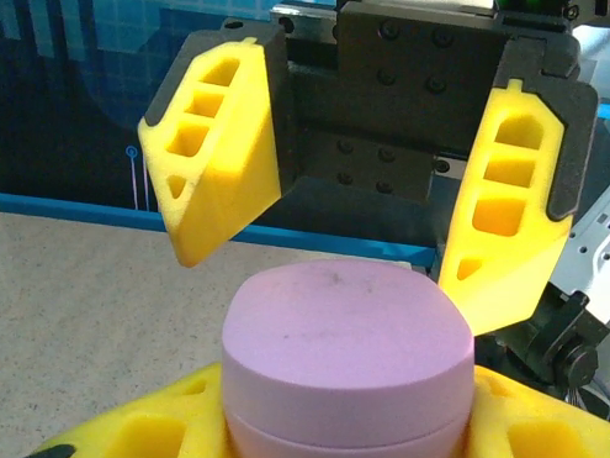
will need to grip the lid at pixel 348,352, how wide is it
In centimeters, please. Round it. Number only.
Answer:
3
